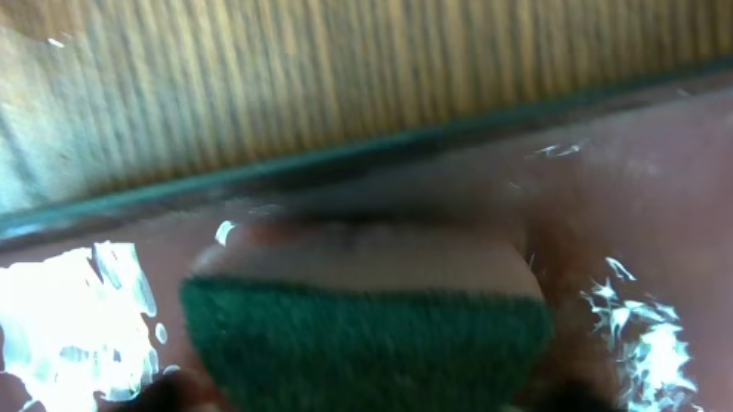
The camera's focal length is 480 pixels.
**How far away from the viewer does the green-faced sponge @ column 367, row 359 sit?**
about 2.6 inches

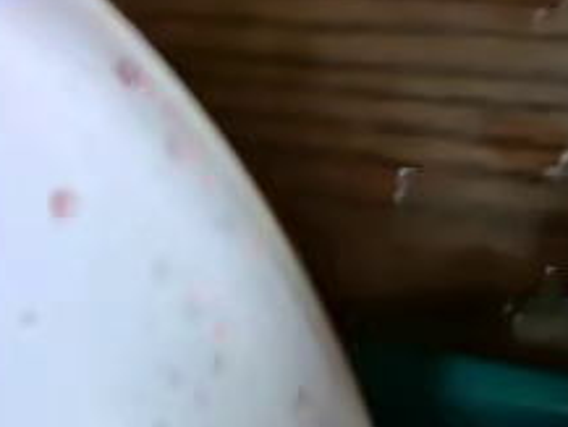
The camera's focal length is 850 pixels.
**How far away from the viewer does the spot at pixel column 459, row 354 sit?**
about 4.1 inches

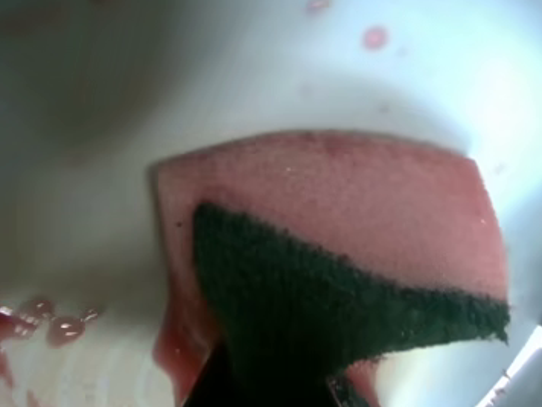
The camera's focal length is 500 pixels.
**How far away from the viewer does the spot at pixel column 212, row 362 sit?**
about 3.2 inches

